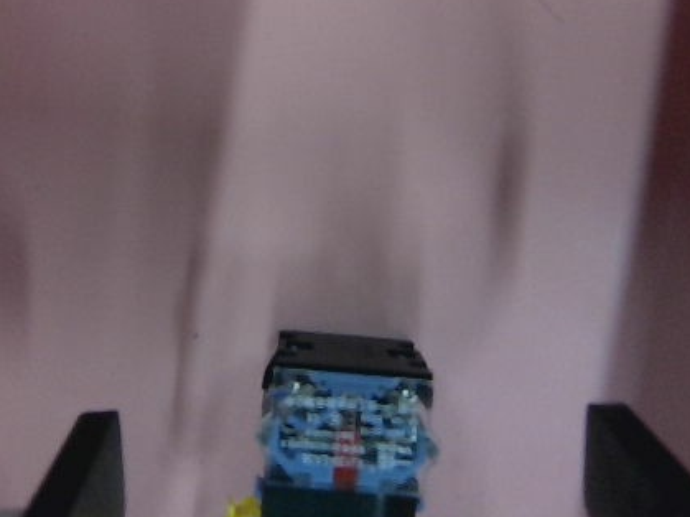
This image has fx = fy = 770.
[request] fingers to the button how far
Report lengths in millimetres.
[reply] 8
